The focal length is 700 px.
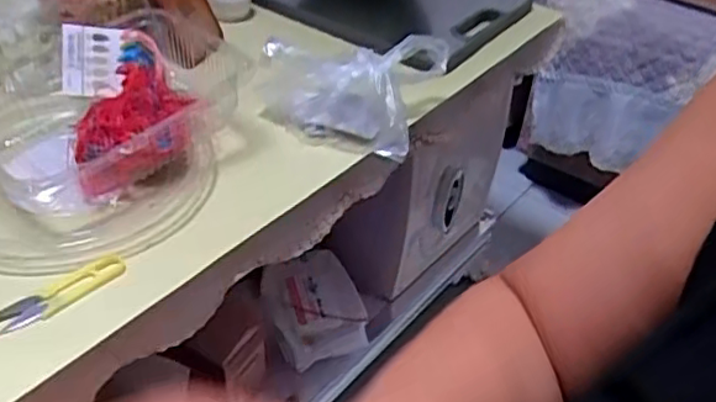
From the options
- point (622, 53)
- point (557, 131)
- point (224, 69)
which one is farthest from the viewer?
point (557, 131)

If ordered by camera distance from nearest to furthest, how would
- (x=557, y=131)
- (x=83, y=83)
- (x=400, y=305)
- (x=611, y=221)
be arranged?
(x=611, y=221) → (x=83, y=83) → (x=400, y=305) → (x=557, y=131)

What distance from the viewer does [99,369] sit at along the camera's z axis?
0.481 meters

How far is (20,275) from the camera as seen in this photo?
0.507m

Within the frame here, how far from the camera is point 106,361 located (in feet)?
1.591

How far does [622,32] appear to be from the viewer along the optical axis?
3.871 feet

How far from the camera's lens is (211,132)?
63.5 cm

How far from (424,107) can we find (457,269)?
1.490ft

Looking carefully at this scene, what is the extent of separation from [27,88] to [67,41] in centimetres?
5.9

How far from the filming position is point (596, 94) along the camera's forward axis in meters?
1.271

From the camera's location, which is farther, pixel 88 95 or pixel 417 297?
pixel 417 297

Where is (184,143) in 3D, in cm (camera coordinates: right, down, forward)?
(-15.0, -5.0, 60.8)

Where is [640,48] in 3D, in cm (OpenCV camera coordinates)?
(46.7, -25.2, 116.3)

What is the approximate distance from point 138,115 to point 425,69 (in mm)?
275

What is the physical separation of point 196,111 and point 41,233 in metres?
0.164

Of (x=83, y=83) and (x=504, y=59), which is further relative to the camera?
(x=504, y=59)

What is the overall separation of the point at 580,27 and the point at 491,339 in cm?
101.8

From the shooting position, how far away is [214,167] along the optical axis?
0.625 metres

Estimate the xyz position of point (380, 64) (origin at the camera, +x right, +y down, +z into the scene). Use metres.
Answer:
(0.022, -0.130, 0.669)

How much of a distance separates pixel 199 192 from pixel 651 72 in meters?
0.875

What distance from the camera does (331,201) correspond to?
2.086ft

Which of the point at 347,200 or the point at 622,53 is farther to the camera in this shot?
the point at 622,53

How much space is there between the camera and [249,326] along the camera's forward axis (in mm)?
781
